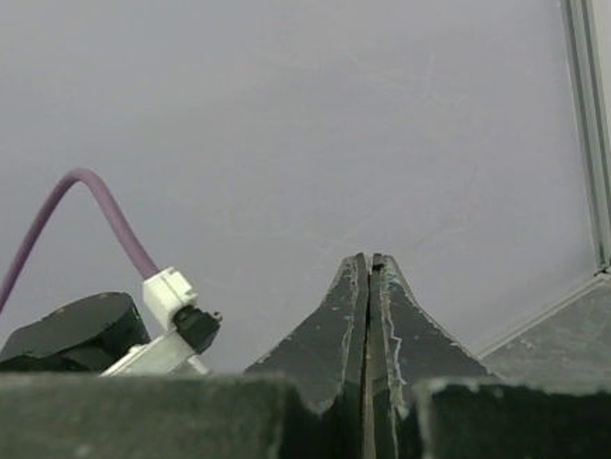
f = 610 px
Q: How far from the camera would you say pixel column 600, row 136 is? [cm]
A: 82.9 centimeters
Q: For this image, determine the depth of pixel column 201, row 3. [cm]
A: 61.1 centimeters
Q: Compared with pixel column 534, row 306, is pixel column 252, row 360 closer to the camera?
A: Yes
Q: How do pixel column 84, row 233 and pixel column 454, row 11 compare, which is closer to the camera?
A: Pixel column 84, row 233
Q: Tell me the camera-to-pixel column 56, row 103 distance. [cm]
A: 58.7 centimeters
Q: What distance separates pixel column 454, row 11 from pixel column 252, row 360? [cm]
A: 48.5 centimeters
